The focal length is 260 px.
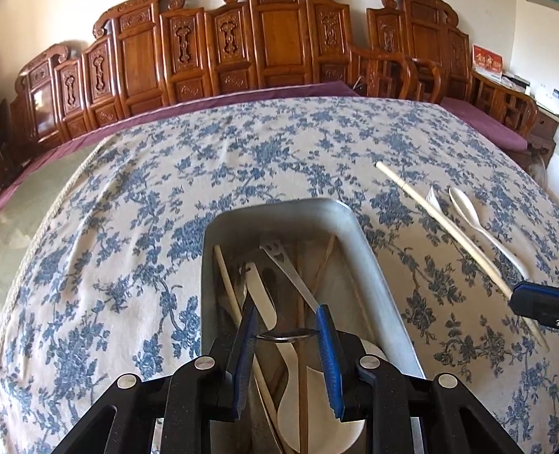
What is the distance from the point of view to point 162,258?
259 millimetres

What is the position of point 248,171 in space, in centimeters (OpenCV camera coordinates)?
(-4.4, -7.7, 35.9)

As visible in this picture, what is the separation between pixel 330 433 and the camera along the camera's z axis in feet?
0.376

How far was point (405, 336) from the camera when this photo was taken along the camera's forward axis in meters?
0.132

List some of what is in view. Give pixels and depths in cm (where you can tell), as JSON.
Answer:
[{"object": "metal spoon", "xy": [288, 334]}, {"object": "blue-flowered cloth", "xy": [288, 150], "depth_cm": 40.4}, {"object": "metal tray", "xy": [369, 257], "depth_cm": 18.3}]

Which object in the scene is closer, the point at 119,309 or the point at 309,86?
the point at 119,309

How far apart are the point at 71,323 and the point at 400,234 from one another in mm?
373

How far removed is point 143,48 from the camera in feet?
3.124

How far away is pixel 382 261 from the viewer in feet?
0.779

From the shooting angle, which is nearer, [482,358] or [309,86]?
[482,358]

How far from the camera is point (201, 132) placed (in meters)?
0.495

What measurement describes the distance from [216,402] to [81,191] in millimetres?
501

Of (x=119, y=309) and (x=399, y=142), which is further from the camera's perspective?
(x=399, y=142)

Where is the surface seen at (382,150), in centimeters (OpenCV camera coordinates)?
(17.0, -13.2, 40.3)

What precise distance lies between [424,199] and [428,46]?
4.586 feet

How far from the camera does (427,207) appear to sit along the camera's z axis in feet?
0.945

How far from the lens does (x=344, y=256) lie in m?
0.239

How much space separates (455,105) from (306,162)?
1135mm
